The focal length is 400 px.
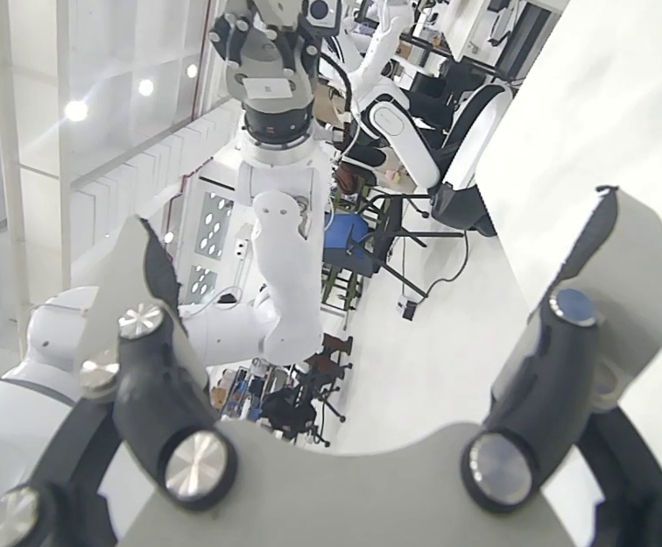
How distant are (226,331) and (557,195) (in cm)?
43.5

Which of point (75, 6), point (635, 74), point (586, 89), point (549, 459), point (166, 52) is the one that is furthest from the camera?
point (166, 52)

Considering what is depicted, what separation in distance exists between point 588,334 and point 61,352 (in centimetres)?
53.1

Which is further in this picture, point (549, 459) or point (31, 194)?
point (31, 194)

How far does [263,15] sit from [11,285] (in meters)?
5.26

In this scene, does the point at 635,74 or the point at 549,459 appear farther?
the point at 635,74

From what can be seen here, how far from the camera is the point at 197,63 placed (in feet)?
15.95

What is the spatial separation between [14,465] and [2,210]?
15.223 ft

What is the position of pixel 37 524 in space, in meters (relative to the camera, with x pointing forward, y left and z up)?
(0.076, 0.044, -0.037)

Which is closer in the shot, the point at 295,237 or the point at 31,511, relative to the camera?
the point at 31,511

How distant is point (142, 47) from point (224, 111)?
4.354 ft

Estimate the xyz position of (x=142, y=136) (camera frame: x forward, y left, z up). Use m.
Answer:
(4.711, 2.219, 1.675)

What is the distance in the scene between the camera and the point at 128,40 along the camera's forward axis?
12.670 ft

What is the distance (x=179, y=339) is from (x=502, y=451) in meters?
0.07

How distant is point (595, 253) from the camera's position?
0.08m

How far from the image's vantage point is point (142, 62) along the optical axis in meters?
4.15

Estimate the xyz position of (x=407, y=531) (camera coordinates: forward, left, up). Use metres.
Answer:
(0.064, -0.012, -0.035)

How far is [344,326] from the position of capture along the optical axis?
4.82 meters

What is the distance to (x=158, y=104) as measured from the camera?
15.331 feet

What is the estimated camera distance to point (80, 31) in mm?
3395

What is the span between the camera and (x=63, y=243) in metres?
4.06

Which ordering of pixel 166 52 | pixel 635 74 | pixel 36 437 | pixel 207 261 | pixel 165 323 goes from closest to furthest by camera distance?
pixel 165 323 < pixel 635 74 < pixel 36 437 < pixel 166 52 < pixel 207 261

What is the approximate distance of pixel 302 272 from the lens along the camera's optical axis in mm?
489
